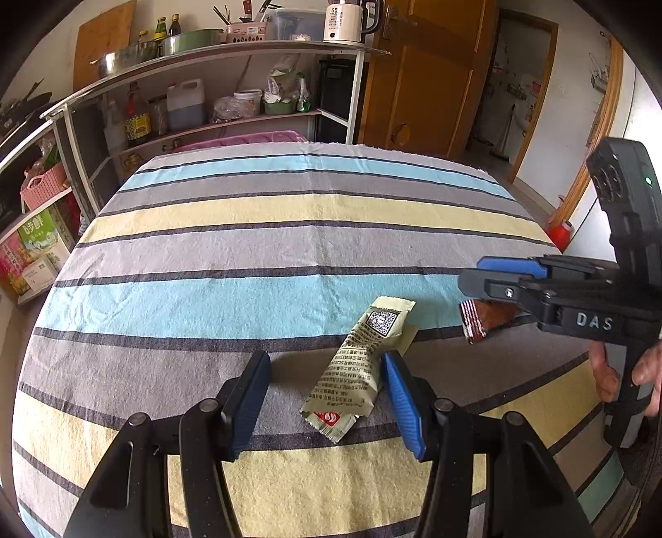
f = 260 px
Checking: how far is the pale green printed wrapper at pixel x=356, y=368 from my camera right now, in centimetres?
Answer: About 10.6 centimeters
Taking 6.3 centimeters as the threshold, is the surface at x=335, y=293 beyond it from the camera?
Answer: Yes
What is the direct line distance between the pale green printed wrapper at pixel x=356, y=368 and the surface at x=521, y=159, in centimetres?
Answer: About 274.5 centimeters
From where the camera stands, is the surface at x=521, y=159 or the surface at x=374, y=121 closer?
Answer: The surface at x=374, y=121
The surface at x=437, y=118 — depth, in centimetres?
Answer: About 102.9 centimeters
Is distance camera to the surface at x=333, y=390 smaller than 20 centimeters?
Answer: Yes
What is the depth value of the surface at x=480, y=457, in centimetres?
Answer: About 9.4 centimeters
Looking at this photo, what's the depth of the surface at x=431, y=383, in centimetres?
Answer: About 12.2 centimeters
